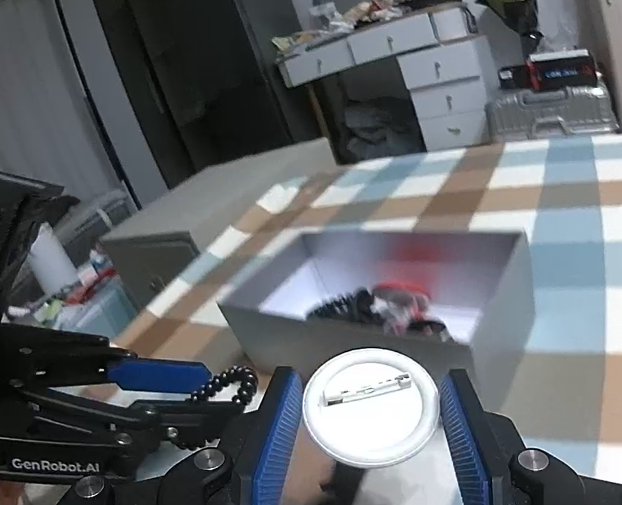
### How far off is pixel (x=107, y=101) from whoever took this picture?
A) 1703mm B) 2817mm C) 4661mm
B

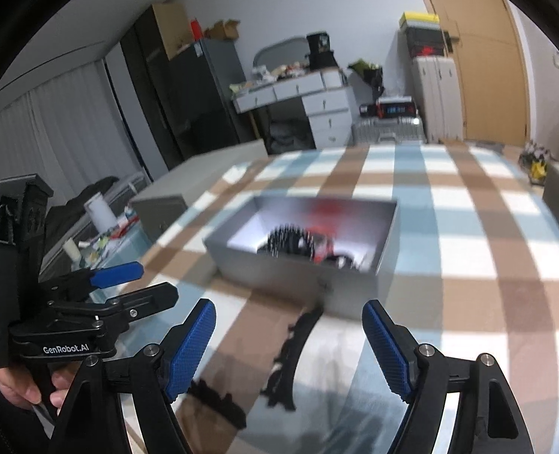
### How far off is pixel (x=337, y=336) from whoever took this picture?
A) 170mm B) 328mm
A

